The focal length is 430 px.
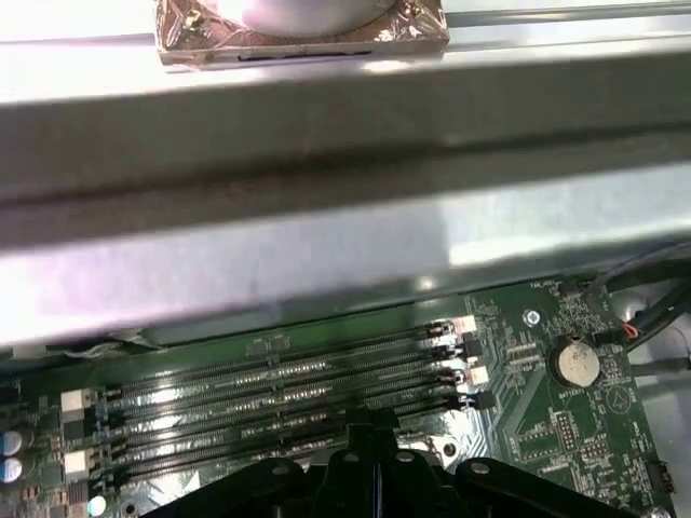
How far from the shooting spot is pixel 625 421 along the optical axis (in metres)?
0.195

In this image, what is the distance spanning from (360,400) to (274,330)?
4.6cm

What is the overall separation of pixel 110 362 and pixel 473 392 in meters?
0.147

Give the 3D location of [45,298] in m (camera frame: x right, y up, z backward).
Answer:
(-0.023, -0.003, -0.032)

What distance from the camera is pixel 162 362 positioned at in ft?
0.564

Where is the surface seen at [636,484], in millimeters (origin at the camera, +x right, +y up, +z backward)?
(131, -99, -189)

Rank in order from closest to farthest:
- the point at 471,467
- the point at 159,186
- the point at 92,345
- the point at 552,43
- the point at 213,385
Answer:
the point at 159,186
the point at 471,467
the point at 92,345
the point at 213,385
the point at 552,43

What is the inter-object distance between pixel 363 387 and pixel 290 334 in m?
0.038

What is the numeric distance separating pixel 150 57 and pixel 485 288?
8.21 inches

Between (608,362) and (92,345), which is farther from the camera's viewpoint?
(608,362)

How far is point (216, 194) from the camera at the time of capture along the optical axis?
0.113ft

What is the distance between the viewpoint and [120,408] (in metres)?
0.163

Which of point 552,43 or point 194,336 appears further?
point 552,43

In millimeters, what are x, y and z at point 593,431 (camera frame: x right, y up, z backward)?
(112, -76, -191)

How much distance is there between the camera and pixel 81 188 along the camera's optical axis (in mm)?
30

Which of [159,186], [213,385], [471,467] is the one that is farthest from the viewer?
[213,385]

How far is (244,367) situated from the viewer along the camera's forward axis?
0.176 metres

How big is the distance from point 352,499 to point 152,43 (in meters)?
0.241

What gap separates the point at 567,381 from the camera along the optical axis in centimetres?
18.9

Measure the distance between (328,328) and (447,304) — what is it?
5.5cm

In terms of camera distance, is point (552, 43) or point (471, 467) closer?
point (471, 467)

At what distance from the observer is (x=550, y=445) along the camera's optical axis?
0.615ft

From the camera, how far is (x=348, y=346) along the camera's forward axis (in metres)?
0.183
